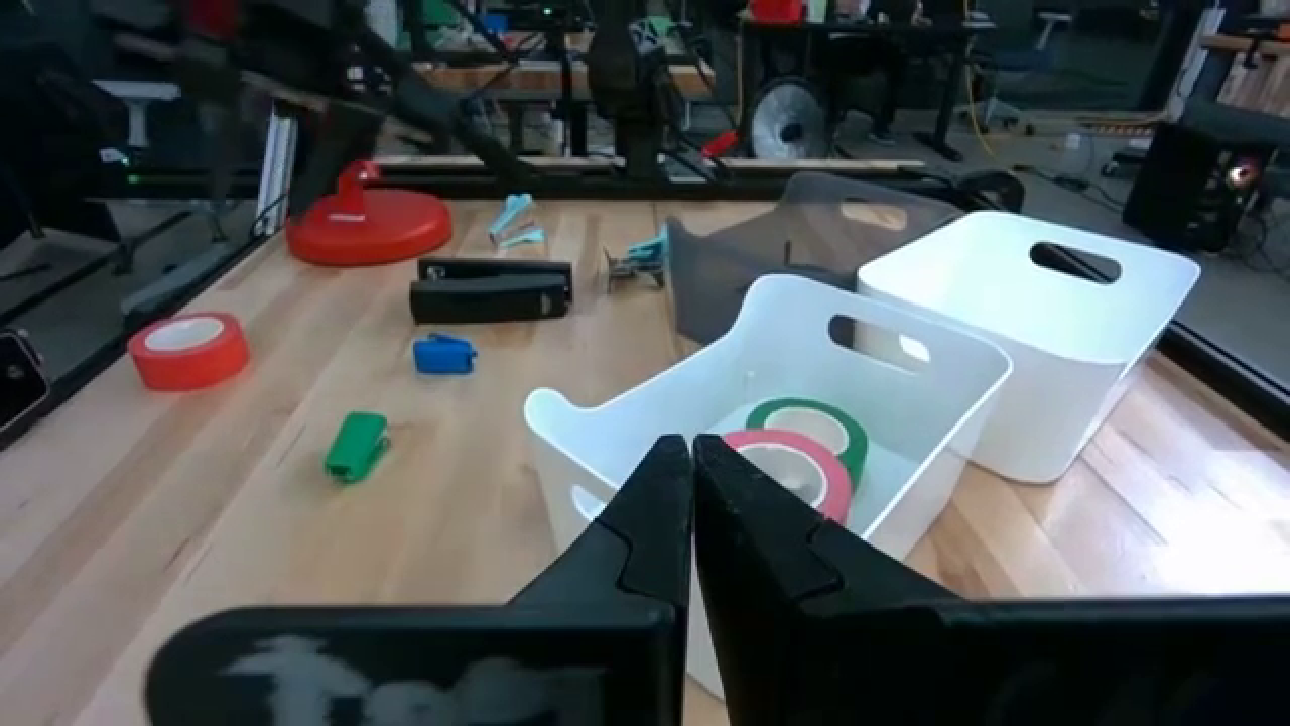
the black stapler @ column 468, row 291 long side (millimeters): 116
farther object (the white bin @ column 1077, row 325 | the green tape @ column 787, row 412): white bin
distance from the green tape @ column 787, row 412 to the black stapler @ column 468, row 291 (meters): 0.249
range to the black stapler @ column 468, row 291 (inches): 18.6
